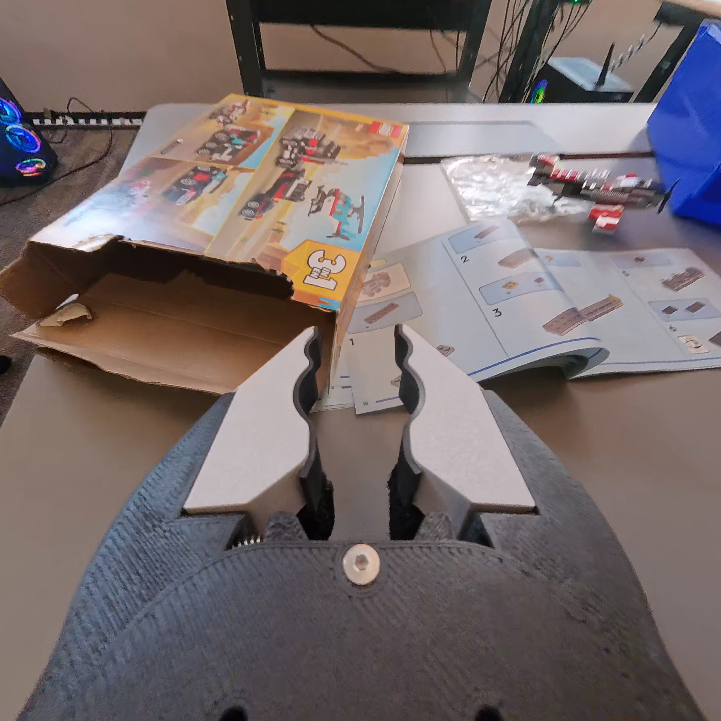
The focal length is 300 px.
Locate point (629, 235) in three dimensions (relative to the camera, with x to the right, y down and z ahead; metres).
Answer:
(0.267, -0.124, 0.301)

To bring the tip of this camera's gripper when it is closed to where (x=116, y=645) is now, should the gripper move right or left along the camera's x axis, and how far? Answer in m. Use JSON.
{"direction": "left", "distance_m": 0.034}

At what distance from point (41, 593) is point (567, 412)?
0.930 feet

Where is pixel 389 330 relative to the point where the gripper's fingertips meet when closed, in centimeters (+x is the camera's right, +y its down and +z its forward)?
(2.0, -0.5, 6.2)

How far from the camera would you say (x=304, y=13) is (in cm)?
145.6

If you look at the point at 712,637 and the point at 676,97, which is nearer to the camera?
the point at 712,637

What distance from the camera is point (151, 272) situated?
0.234 meters

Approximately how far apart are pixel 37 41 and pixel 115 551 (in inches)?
114.44

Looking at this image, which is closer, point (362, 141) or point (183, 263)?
point (183, 263)

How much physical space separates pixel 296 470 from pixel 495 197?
35.7cm

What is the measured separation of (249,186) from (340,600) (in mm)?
254

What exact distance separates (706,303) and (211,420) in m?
0.378

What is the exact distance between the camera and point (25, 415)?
0.561 feet

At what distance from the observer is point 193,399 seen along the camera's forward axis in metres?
0.183

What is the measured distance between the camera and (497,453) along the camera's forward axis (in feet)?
0.241

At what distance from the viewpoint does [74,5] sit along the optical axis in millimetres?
1556

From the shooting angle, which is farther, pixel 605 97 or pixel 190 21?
pixel 190 21

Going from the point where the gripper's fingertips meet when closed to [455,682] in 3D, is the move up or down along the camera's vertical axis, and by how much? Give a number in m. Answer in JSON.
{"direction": "down", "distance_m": 0.058}

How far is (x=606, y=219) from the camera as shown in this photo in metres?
0.278

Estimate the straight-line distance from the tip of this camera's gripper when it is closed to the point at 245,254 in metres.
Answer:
0.091

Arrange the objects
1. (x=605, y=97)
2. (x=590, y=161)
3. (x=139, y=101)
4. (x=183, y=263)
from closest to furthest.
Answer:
(x=183, y=263), (x=590, y=161), (x=605, y=97), (x=139, y=101)

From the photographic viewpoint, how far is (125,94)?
186.1 centimetres

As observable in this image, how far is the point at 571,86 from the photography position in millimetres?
1433

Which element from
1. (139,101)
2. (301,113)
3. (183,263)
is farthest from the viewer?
(139,101)

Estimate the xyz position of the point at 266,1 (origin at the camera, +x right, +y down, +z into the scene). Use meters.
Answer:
(-0.435, -1.669, 1.406)

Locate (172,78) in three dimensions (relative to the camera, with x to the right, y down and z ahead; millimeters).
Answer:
(-1136, -1709, 1832)

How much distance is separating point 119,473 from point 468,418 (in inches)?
6.99
